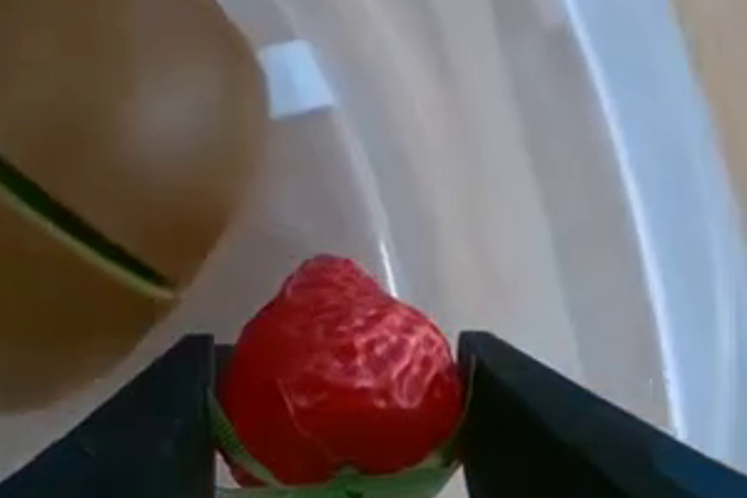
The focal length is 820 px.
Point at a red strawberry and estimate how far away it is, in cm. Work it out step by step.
Position in the image: (339, 394)
Endpoints: (259, 315), (422, 461)
Size in pixels = sqrt((422 - 259)**2 + (461 - 315)**2) = 219 px
Real size ~ 2.5 cm
Depth = focal length * real size / size in pixels = 820 * 2.5 / 219 = 9.4 cm
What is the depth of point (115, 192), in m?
0.101
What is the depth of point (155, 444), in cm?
7.4
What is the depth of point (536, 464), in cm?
7.9
